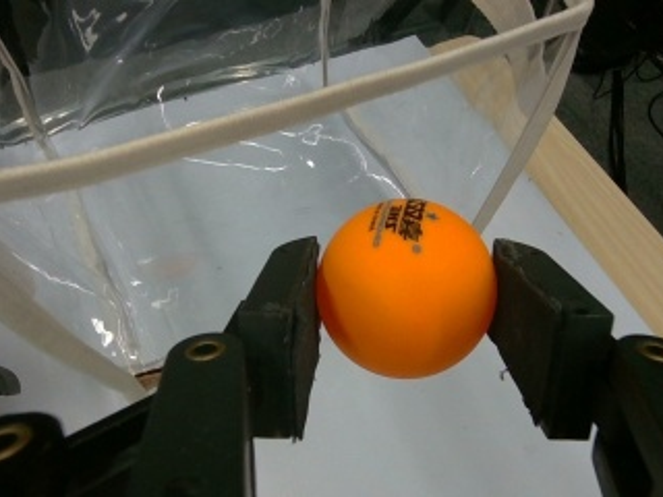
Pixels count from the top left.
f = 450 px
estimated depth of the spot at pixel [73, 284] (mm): 324
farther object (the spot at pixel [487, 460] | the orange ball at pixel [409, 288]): spot at pixel [487, 460]
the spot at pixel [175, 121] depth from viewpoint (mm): 389
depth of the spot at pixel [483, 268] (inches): 3.1
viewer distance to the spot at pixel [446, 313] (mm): 73
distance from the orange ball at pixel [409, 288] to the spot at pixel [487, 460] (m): 0.266
